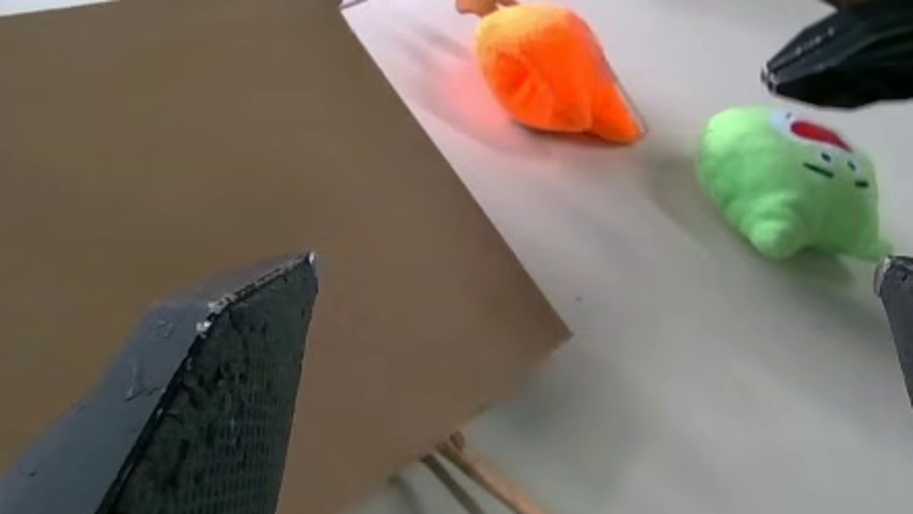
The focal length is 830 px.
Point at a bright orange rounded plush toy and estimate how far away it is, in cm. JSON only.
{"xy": [546, 67], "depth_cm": 36.1}
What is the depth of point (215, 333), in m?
0.072
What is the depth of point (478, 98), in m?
0.396
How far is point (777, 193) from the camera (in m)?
0.356
